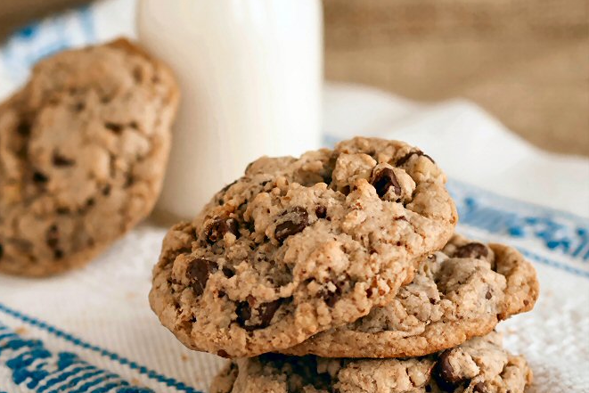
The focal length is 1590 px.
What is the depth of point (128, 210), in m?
0.531
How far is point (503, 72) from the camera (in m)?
0.745
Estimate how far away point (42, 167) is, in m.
0.545
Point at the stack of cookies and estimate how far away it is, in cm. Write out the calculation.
Location: (348, 303)
Edge pixels: (172, 228), (527, 383)
Apparent size = √((527 - 172)² + (383 - 228)²) = 387 px
True size ≈ 10.2 cm
Distance = focal length · true size / apparent size = 1590 · 10.2 / 387 = 41.9 cm
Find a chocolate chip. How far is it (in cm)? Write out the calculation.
Location: (256, 313)
Edge pixels: (237, 317), (282, 303)
Apparent size = √((282 - 237)² + (317 - 303)²) = 47 px
True size ≈ 1.2 cm
Distance = focal length · true size / apparent size = 1590 · 1.2 / 47 = 40.6 cm
